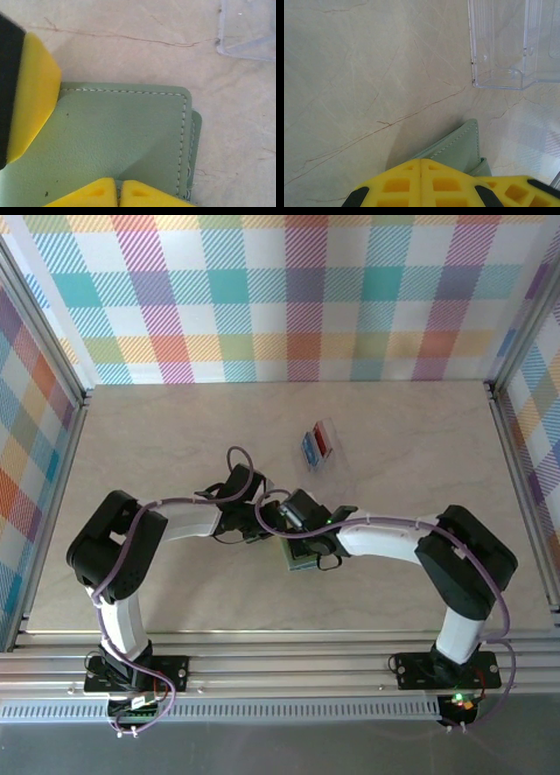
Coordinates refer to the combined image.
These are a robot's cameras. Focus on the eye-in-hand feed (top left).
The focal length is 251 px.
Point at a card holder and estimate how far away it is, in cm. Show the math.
Location: (105, 136)
Edges: (1, 172), (192, 122)
Size in pixels = √((192 - 1)² + (172 - 122)²) = 197 px
True size ≈ 7.6 cm
Distance = focal length × true size / size in pixels = 251 × 7.6 / 197 = 9.7 cm
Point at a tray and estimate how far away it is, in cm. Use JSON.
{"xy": [271, 47], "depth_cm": 10.5}
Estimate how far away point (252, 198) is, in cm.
10.5
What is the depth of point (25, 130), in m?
0.069
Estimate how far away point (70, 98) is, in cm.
9.8
